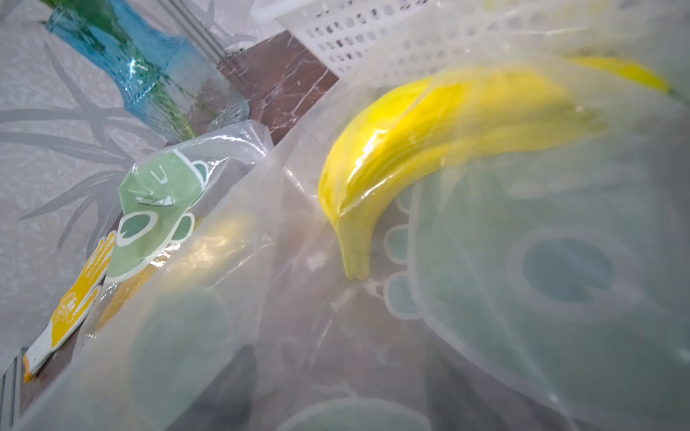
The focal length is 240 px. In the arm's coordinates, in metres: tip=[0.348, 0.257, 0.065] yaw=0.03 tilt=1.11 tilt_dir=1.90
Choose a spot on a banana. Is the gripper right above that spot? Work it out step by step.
Banana: at (386, 159)
Going straight down, the gripper lands at: (389, 363)
Offset right in the picture ≈ 0.029 m
Offset up in the picture ≈ 0.087 m
Picture right, in the arm's axes = (cos(yaw), sin(yaw)) = (cos(0.03), sin(0.03)) = (1.000, 0.030)
Picture up, in the arm's axes = (-sin(yaw), cos(yaw)) = (-0.030, 1.000)
Move = offset right × picture right + offset up × picture up = 0.029 × (1.000, 0.030) + 0.087 × (-0.030, 1.000) = (0.026, 0.088) m
Target = tip + move = (0.348, 0.257) + (0.026, 0.088) = (0.374, 0.345) m
Distance to move = √(0.026² + 0.088²) = 0.092 m
Lined up (within 0.02 m)? 0.092 ≥ 0.02, so no
